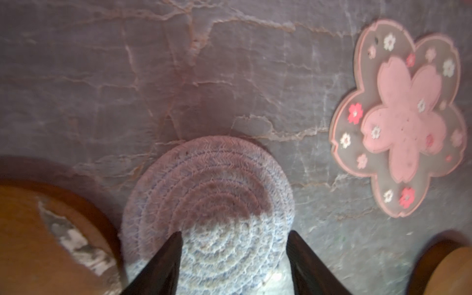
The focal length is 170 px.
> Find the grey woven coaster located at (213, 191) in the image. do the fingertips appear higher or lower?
Lower.
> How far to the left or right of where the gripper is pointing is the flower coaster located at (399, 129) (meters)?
Right 0.14 meters.
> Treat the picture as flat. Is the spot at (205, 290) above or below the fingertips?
Below.
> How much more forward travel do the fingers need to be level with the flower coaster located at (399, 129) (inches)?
Roughly 3 inches.
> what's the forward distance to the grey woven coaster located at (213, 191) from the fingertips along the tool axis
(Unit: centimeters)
Roughly 2 centimeters.
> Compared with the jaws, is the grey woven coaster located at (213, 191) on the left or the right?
Left.
